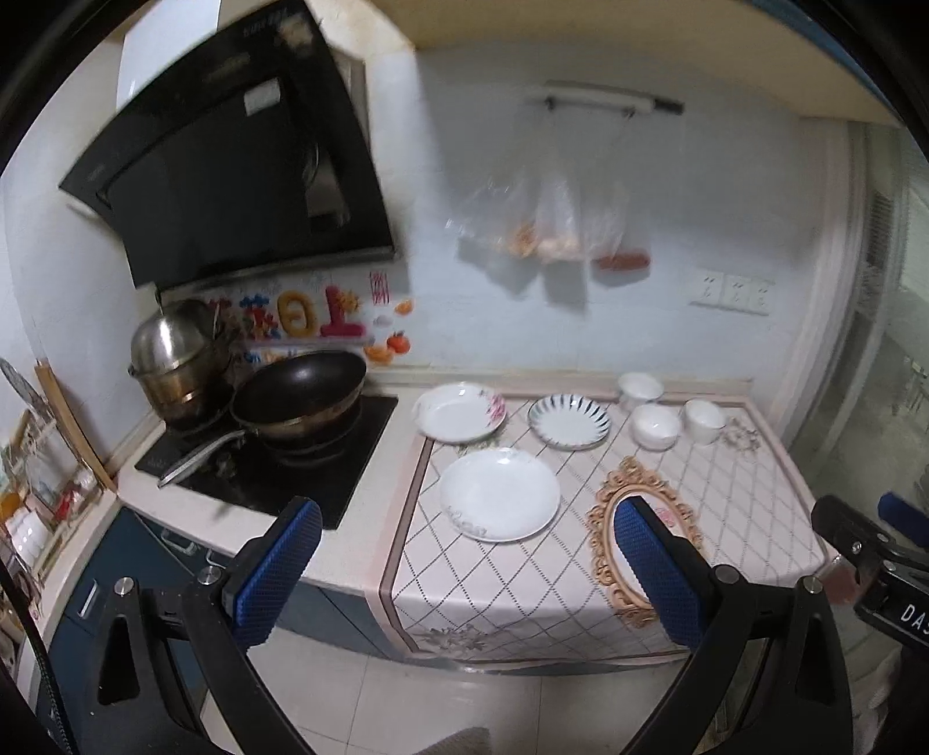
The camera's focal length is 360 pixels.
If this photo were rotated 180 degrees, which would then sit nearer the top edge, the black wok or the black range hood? The black wok.
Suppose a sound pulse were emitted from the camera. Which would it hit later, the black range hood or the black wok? The black wok.
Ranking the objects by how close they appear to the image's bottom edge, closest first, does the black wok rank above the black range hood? Yes.
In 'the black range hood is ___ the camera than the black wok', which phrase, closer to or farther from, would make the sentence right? Closer to.
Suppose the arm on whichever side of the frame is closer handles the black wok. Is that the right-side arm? No.
